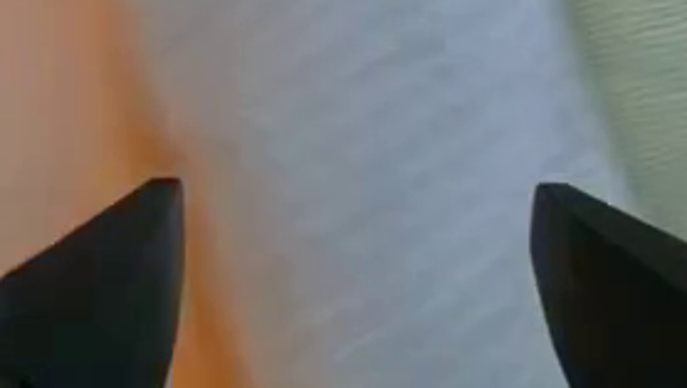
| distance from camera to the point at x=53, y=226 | 18.1 centimetres |
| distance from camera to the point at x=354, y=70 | 15.5 centimetres |
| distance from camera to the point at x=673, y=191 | 17.2 centimetres |
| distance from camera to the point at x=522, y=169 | 16.4 centimetres |
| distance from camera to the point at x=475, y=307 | 16.0 centimetres |
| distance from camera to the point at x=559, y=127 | 16.8 centimetres |
